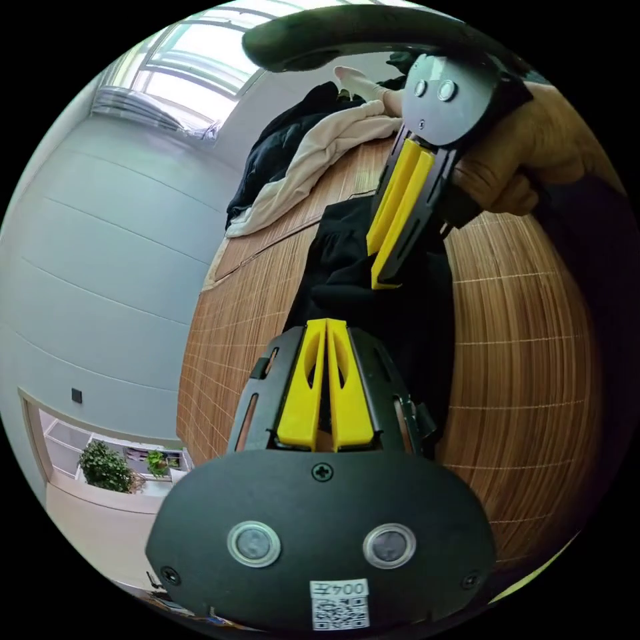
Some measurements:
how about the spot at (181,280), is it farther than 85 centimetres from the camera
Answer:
yes
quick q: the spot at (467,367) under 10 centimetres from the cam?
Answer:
no
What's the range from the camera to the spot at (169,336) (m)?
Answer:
1.45 metres
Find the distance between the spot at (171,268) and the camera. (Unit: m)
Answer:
1.46 metres
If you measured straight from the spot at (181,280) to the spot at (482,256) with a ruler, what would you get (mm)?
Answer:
2172 millimetres
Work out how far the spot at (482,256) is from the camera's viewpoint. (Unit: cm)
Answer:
19 centimetres
